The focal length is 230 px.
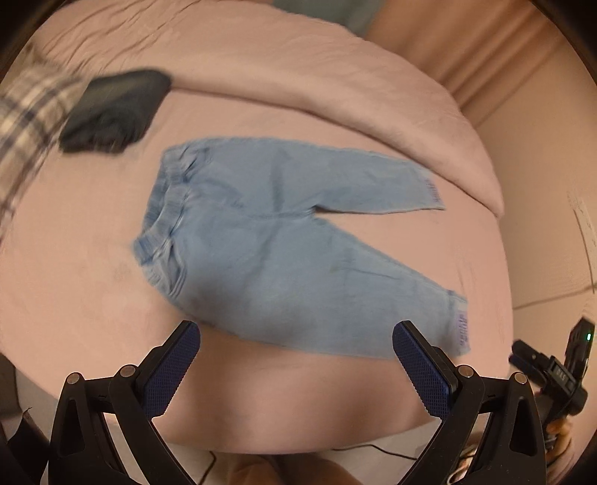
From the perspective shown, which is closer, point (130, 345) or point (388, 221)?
point (130, 345)

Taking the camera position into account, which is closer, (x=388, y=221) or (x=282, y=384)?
(x=282, y=384)

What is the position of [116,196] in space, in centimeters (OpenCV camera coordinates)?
(-30.7, -9.5, 28.8)

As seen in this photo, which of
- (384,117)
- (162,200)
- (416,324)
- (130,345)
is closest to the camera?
(130,345)

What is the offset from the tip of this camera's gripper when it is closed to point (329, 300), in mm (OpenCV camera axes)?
(46, 38, 210)

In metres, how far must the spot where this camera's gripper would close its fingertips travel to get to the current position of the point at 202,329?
0.198

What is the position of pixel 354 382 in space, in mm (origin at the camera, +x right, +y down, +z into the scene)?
(87, 203, 311)

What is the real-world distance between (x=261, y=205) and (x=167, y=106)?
0.341m

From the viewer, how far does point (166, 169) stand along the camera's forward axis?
0.318 metres

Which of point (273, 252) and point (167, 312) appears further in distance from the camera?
point (273, 252)

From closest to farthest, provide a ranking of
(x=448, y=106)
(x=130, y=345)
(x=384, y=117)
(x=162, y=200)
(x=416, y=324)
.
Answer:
(x=130, y=345) < (x=162, y=200) < (x=416, y=324) < (x=384, y=117) < (x=448, y=106)

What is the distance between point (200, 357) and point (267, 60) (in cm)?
62.4

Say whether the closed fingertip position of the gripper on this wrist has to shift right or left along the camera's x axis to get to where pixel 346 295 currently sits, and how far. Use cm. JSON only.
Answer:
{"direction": "right", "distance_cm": 7.5}

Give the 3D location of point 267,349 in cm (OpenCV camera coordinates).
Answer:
(-4.2, 13.1, 28.9)

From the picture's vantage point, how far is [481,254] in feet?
1.781

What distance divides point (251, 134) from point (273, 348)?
0.387 metres

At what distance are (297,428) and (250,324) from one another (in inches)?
6.79

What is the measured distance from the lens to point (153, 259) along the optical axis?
243 millimetres

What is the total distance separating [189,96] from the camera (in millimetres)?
395

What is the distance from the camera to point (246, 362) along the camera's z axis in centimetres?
27.5

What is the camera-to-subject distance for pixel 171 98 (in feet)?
1.245

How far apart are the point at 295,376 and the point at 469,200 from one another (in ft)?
2.479

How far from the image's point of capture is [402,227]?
1.455 feet

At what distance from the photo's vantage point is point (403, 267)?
410 millimetres

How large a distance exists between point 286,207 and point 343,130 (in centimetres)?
28.2

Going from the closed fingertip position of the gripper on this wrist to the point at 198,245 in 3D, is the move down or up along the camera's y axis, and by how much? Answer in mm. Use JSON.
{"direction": "up", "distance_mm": 44}

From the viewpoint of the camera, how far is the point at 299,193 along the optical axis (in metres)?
0.378
